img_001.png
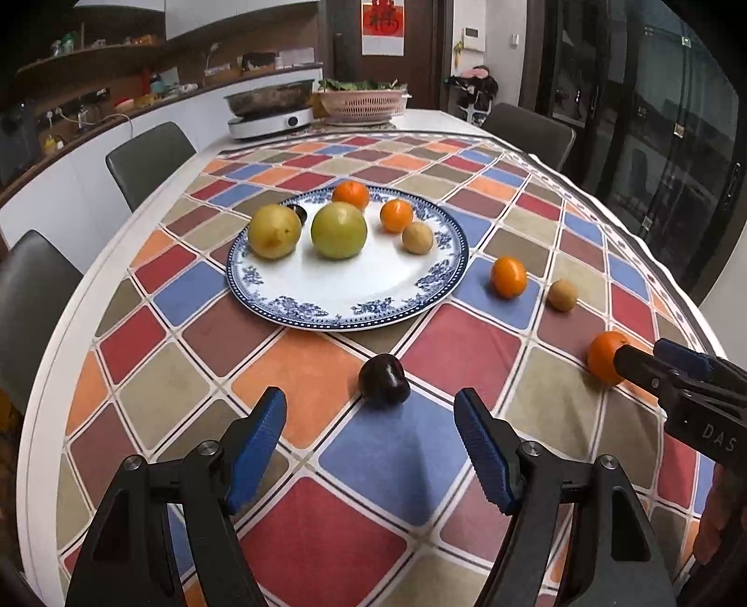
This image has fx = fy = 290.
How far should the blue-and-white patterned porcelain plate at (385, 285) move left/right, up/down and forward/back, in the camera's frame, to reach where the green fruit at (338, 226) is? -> left by 4cm / up by 5cm / back by 0cm
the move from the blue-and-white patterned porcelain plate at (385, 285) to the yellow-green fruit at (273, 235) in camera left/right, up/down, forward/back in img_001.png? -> left by 9cm / up by 4cm / back by 0cm
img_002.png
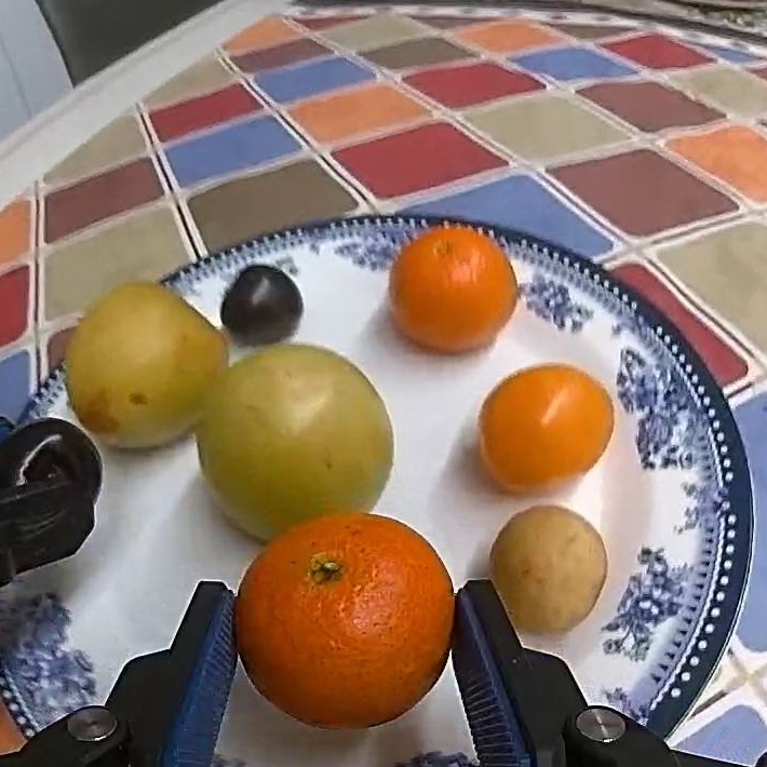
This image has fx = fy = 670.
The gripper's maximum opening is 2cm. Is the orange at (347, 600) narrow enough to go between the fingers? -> nope
